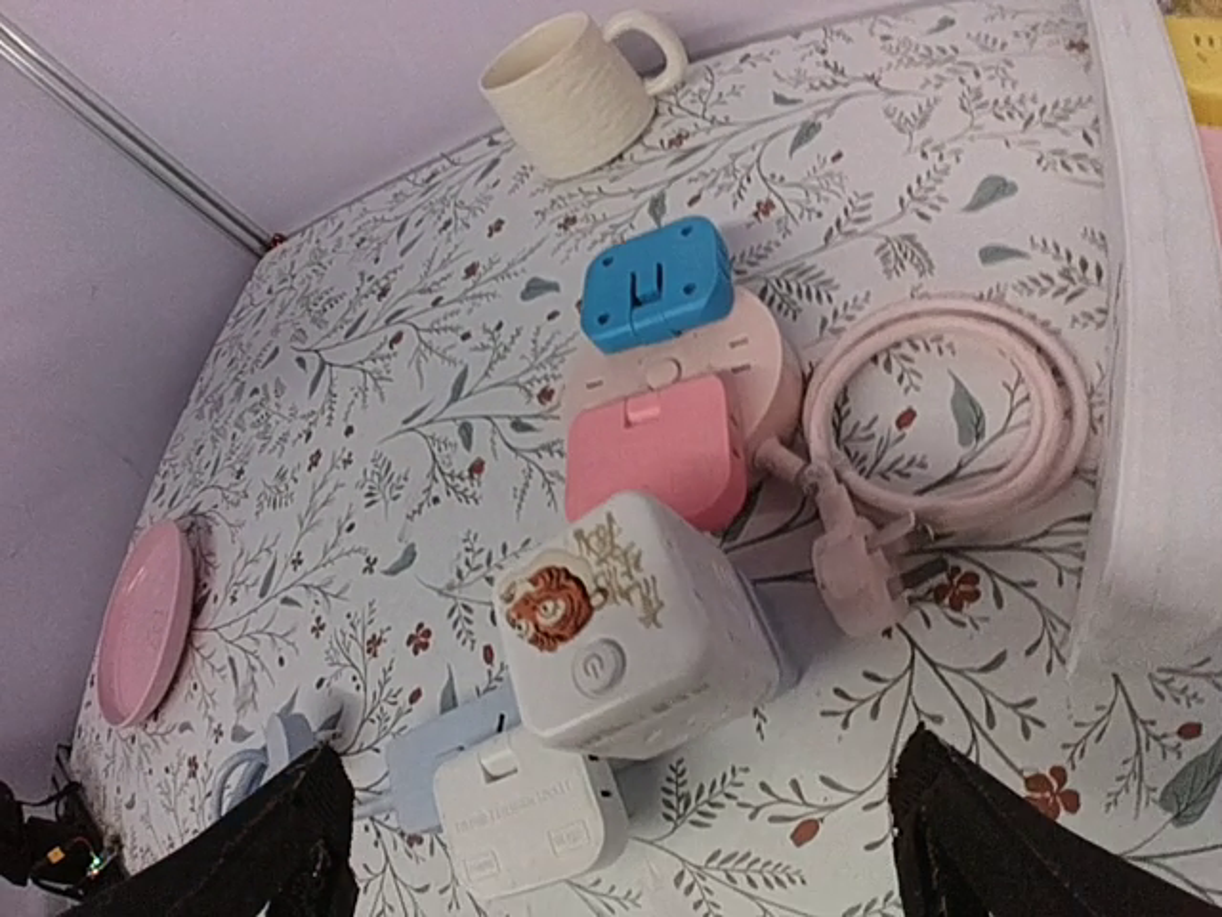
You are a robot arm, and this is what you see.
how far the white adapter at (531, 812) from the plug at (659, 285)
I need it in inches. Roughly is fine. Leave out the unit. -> 8
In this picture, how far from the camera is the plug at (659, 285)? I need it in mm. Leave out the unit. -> 266
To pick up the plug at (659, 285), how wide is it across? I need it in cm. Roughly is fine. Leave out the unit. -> 7
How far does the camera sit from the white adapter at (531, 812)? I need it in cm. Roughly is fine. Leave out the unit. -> 19
